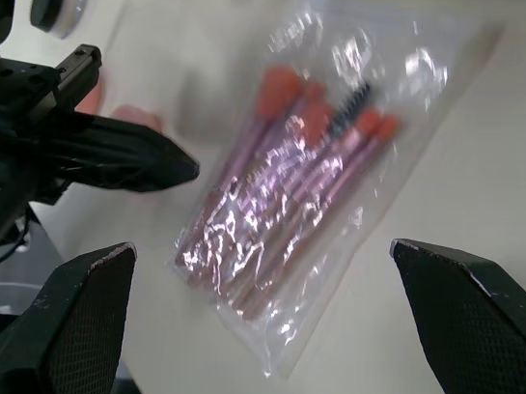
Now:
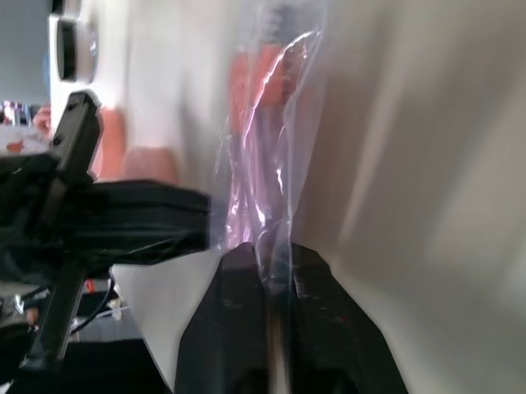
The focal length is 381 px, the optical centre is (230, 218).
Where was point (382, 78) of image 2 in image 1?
[363, 115]
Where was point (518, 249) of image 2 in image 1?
[413, 212]
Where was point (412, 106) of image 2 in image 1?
[376, 134]
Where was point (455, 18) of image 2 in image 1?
[406, 97]
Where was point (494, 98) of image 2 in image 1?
[416, 139]
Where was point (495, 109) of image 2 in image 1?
[416, 144]
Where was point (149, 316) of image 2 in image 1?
hidden
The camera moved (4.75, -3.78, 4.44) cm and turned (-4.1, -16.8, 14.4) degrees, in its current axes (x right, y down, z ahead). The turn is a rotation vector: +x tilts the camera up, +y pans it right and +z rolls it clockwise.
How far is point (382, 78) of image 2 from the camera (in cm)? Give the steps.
In image 1: (363, 115)
Lens distortion: small
Without the rotation = (363, 115) rotated by (4.1, 16.8, -14.4) degrees = (470, 15)
Shift in x = 470 − 382 = 88 px
Pixels from centre = 470 − 230 = 240 px
Depth = (focal length × move right − pixels from centre × move ahead) ÷ shift = (381 × 4.75 − 240 × 4.44) ÷ 88 = (1809.75 − 1065.6) ÷ 88 = 744.15 ÷ 88 = 8.5 cm
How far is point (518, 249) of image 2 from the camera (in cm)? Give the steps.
In image 1: (413, 212)
Lens distortion: too large to triangulate
Estimated depth ≈ 6.6 cm
